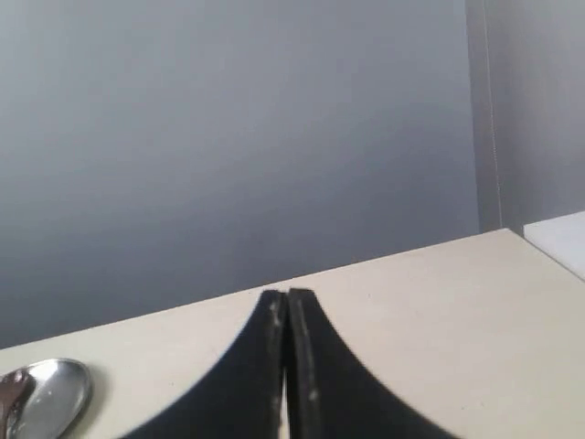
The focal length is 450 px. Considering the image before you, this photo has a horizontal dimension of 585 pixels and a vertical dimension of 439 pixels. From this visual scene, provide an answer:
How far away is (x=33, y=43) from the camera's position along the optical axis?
2.620 feet

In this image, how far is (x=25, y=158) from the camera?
2.819ft

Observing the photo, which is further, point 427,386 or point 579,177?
point 579,177

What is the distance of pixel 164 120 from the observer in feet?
2.85

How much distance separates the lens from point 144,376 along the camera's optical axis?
0.58m

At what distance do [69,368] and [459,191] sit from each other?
2.694 ft

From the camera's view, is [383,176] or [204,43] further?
[383,176]

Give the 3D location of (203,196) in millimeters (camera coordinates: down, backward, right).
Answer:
(-10, -924, -181)

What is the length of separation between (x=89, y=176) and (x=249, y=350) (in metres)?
0.89

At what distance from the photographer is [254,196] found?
941 millimetres

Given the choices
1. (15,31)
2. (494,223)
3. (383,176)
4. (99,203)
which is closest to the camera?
(15,31)

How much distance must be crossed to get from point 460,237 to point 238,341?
3.409ft

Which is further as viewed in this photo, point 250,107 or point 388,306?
point 250,107

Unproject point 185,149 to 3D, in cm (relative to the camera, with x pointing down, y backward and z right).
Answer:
(-10.1, -89.0, -21.0)

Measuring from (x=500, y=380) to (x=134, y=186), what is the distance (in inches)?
28.11

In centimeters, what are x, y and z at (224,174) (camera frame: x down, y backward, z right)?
(-5.4, -91.7, -13.7)

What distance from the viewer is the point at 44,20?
0.79 m

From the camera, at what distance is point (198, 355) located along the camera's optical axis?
1.967 ft

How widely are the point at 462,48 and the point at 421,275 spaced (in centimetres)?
50.5

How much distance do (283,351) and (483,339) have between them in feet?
1.64

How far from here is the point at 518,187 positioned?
3.350 feet

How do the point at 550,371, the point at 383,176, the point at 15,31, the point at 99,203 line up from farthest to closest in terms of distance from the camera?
the point at 383,176 → the point at 99,203 → the point at 15,31 → the point at 550,371

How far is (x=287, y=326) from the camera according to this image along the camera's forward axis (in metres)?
0.10
